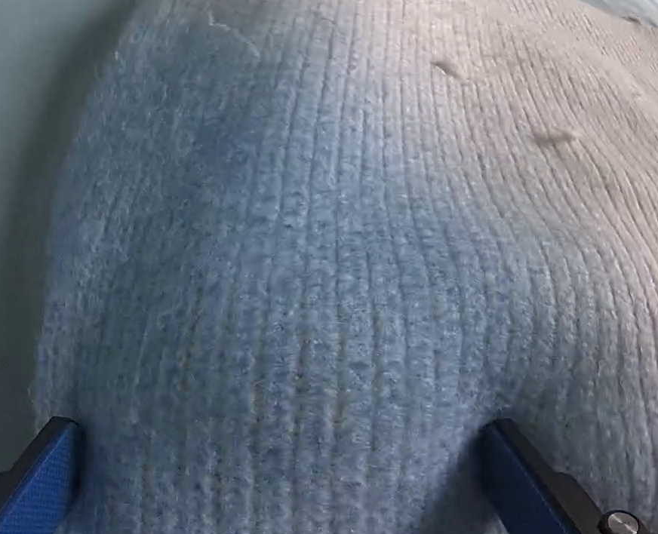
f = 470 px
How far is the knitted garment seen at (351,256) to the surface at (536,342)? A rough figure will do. Approx. 0.05 metres
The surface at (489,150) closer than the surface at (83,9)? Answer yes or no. Yes
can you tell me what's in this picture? a close-up of ribbed, fuzzy knit fabric that goes from blue to a pale beige-pink, with two dark gripper fingers with blue pads at the bottom corners.
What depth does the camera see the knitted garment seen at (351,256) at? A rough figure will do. Approx. 0.11 metres
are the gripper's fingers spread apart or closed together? they're spread apart, with fabric between them.
